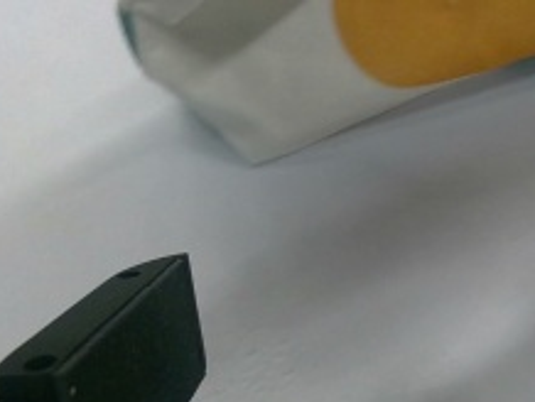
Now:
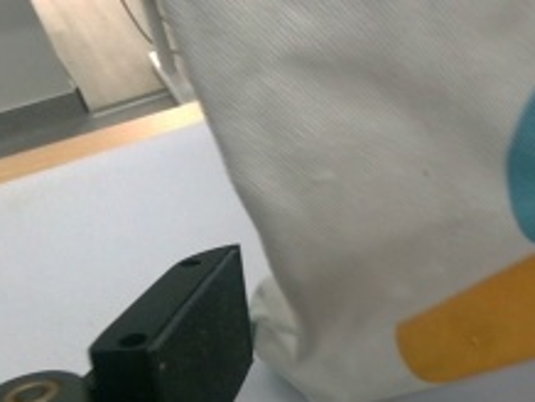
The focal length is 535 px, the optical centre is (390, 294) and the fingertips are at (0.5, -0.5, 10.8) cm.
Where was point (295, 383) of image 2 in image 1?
[205, 113]
